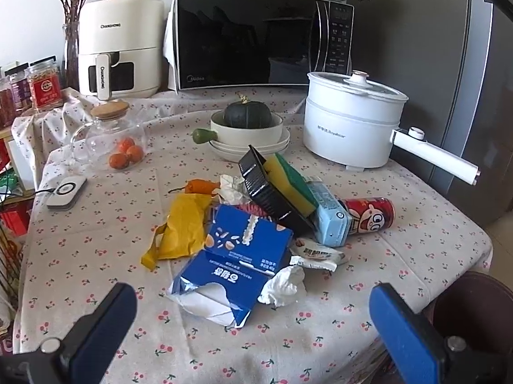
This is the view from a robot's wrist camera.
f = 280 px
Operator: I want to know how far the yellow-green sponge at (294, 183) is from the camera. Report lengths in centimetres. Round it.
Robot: I'd estimate 35 centimetres.
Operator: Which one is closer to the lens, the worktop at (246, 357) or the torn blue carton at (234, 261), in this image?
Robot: The worktop sits closer.
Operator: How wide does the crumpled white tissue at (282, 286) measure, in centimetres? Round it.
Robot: Around 4 centimetres, I'd say.
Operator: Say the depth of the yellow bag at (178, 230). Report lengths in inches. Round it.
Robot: 14 inches.
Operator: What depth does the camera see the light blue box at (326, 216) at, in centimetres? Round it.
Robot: Its depth is about 35 centimetres.
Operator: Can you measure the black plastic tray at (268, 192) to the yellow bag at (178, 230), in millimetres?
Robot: 129 millimetres
